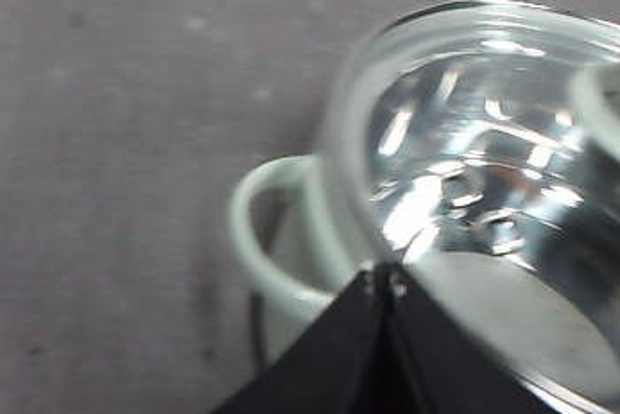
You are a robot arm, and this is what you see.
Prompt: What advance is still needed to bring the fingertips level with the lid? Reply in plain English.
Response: I'd say 27.3 cm.

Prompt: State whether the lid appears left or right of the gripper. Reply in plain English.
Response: The answer is right.

